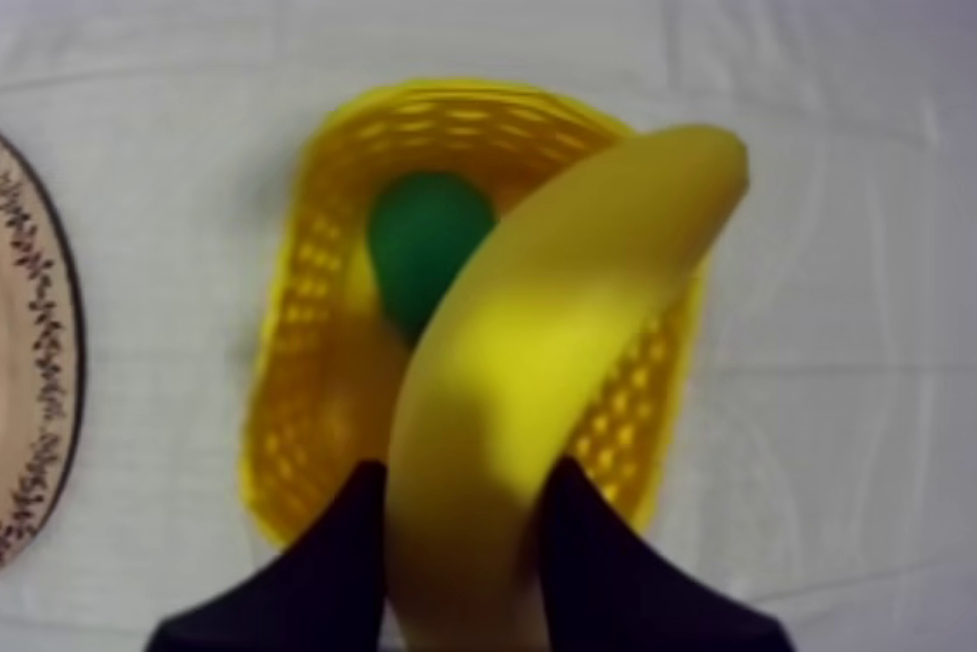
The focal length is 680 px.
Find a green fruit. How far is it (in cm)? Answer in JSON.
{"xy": [418, 245], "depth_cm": 30.9}
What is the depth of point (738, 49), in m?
0.386
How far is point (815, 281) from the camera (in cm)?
40.2
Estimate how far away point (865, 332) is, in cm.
41.1
